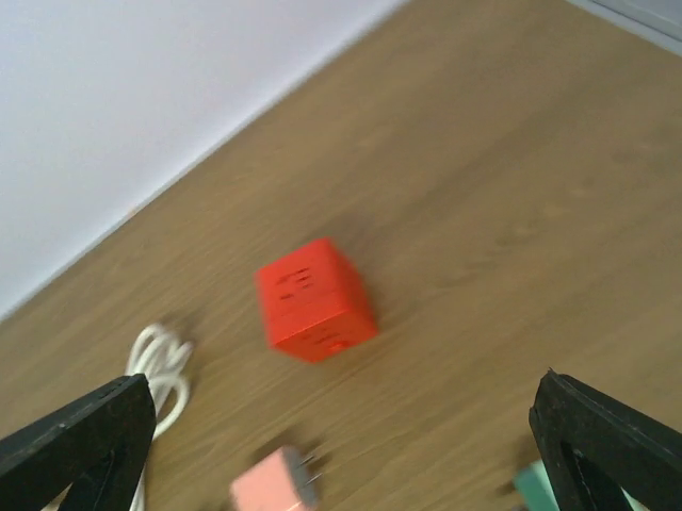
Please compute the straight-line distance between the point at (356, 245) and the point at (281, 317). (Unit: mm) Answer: 100 mm
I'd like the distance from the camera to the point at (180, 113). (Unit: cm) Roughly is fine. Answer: 45 cm
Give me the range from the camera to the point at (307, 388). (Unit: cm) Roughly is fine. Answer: 31 cm
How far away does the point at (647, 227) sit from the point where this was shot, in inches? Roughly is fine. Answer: 10 in
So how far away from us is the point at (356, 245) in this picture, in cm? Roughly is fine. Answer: 34 cm
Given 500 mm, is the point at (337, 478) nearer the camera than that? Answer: yep
